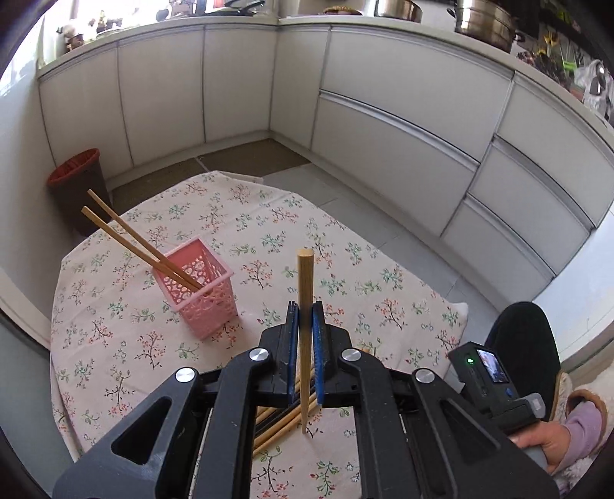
Which is farther out, the point at (353, 159) or the point at (301, 239)?

the point at (353, 159)

Estimate how far the point at (353, 159) lies from the floral tablecloth at (268, 230) in the physical scene. Use inches.

26.3 inches

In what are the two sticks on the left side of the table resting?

In a plastic basket

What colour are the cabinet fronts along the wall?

White

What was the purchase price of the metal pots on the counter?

The price of the pots cannot be determined from the photo.

The grey tiled floor at (345, 199) or the floral tablecloth at (268, 230): which one is farther away from the camera?

the grey tiled floor

